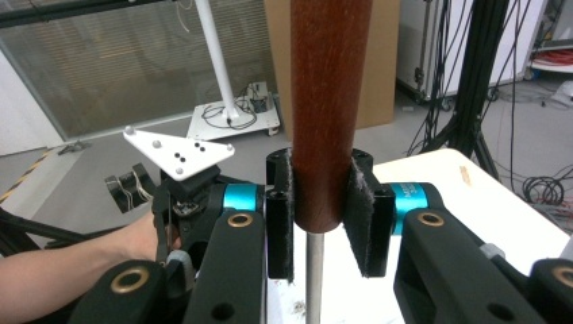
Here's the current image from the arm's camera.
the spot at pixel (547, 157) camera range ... 1.51 metres
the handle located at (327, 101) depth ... 0.08 metres
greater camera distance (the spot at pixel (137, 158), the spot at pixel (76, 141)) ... the spot at pixel (76, 141)
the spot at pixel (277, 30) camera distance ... 1.61 metres
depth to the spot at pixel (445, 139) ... 1.32 metres
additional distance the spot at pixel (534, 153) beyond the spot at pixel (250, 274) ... 1.50 metres
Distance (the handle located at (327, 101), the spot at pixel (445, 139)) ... 1.43 metres
